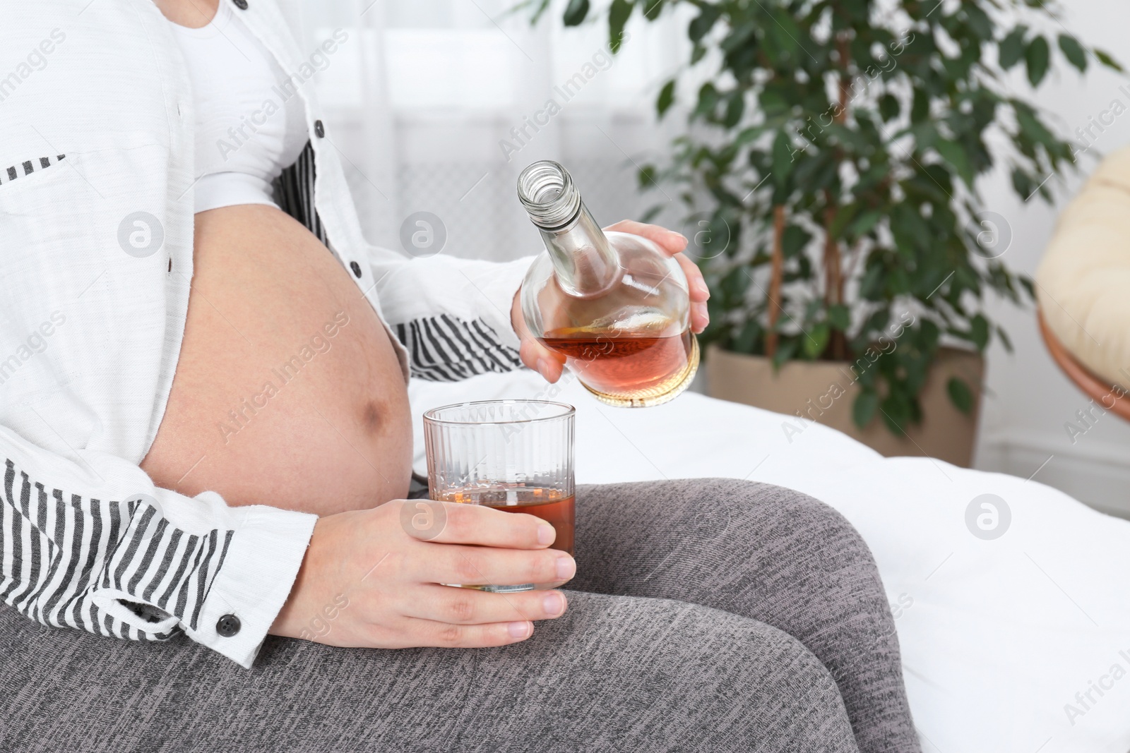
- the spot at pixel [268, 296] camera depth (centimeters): 97
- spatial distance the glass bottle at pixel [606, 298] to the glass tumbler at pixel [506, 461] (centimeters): 14
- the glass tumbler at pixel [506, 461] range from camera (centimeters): 79
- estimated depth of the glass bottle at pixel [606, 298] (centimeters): 88
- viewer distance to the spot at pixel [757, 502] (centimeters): 96
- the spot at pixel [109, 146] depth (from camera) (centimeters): 92
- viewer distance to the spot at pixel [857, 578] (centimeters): 90
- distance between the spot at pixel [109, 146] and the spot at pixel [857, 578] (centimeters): 55
